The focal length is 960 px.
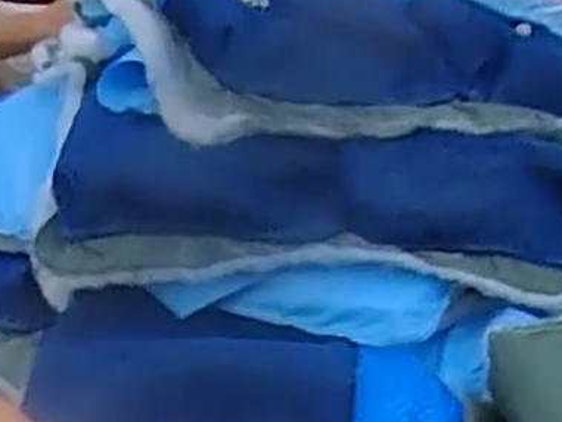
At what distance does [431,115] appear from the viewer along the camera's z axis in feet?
1.641

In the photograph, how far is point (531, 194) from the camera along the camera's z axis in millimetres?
485

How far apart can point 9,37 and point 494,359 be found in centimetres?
102.3

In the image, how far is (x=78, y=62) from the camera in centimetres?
60.4

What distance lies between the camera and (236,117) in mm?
469

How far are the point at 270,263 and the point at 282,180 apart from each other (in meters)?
0.050

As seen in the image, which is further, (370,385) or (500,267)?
(500,267)

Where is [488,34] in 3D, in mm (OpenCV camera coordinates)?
(128, -109, 582)

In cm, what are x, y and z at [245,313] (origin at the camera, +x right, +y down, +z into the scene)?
(-1.7, 5.0, 46.7)

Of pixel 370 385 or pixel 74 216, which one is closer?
pixel 370 385

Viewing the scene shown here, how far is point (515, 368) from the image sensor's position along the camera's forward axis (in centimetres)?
39.5

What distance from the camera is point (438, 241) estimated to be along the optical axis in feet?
1.533

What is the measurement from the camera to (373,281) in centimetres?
45.3

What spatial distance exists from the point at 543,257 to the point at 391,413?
0.523ft

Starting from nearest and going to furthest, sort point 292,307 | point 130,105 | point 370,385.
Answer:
point 370,385 < point 292,307 < point 130,105

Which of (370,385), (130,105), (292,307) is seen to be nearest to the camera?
(370,385)

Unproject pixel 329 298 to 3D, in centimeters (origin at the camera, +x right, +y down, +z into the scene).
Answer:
(2.3, 4.1, 45.1)

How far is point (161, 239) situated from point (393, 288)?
0.115 meters

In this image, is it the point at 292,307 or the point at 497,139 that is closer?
the point at 292,307

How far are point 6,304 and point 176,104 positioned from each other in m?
0.135

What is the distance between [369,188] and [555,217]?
9.8 centimetres

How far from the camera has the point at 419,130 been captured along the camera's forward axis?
1.624 ft

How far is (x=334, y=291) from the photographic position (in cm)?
45.2
